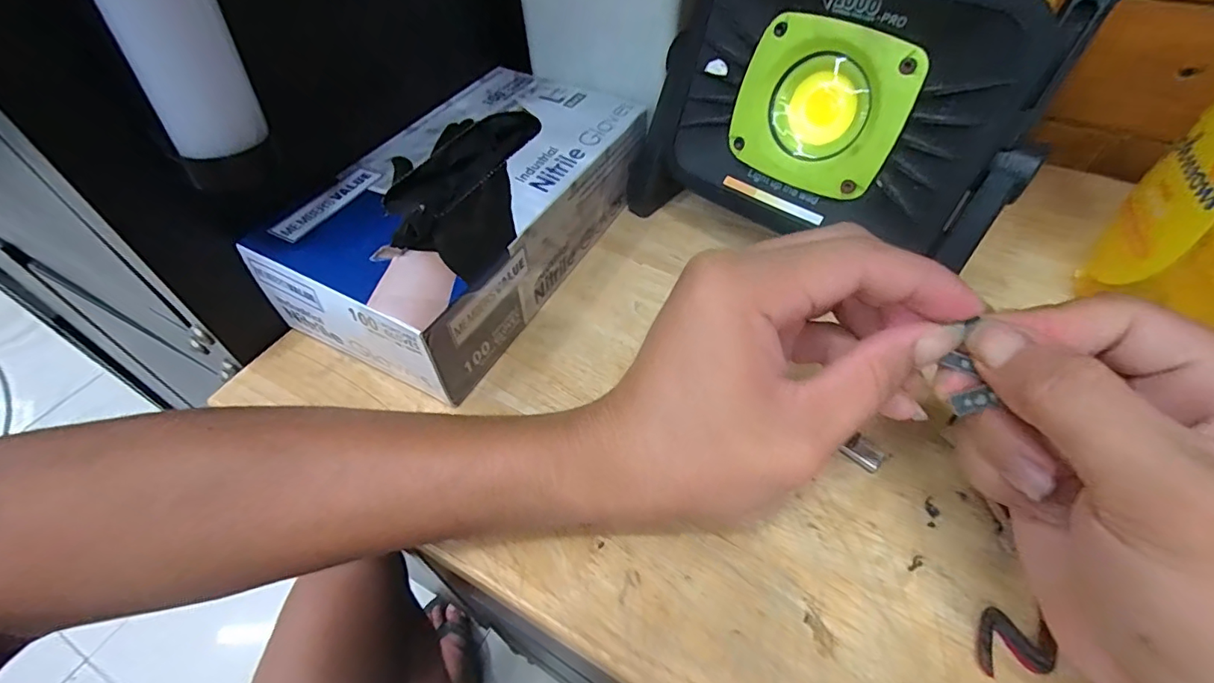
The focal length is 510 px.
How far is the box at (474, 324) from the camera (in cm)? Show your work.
Edges: (306, 335), (643, 107)
Real span ≈ 24.7 cm
Apparent span = √((643 − 306)² + (335 − 107)²) = 407 px
Distance = focal length × real span ÷ apparent span = 510 × 24.7 ÷ 407 = 31.0 cm
